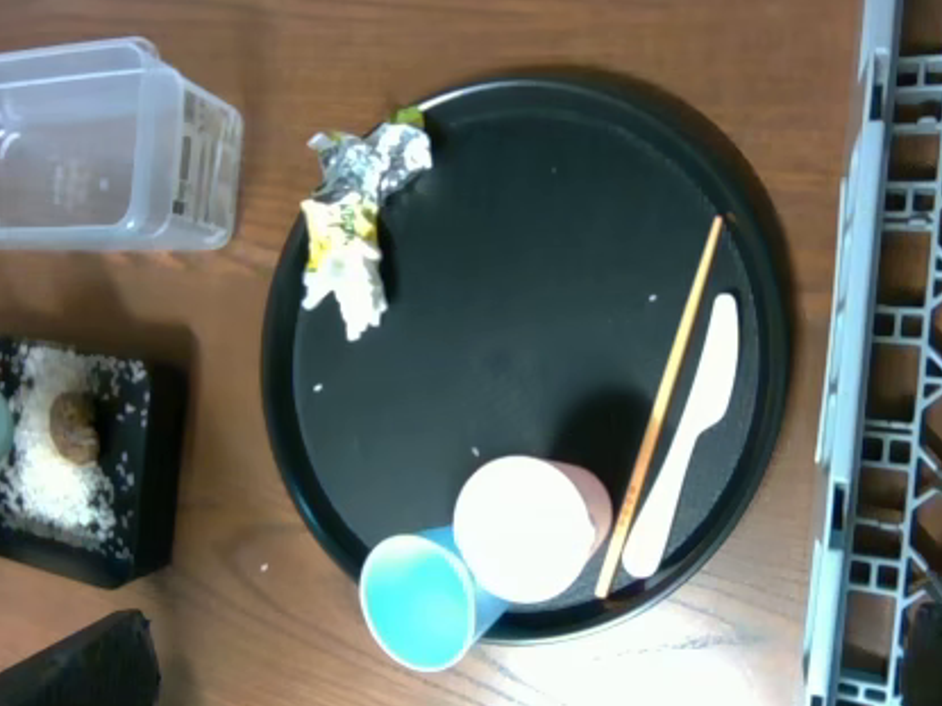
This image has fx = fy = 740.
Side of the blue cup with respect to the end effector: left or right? Left for the blue cup.
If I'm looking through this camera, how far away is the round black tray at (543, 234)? The camera is 18.8 inches from the round black tray.
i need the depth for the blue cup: Its depth is about 16.7 inches.
